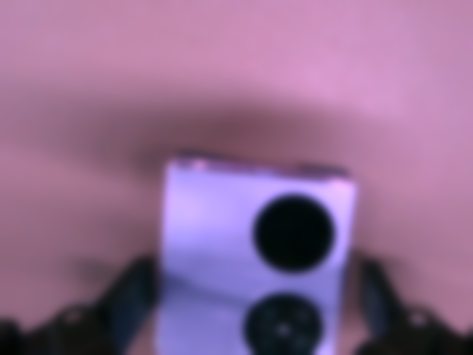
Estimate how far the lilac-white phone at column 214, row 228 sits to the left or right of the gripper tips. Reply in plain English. Relative to the jaws, the side-to-side position of the lilac-white phone at column 214, row 228 is 1.6 cm left.
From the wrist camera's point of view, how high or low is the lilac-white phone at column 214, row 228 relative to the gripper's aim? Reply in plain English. In the tool frame, the up-or-down offset from the tool line to the lilac-white phone at column 214, row 228 is 2.9 cm up.
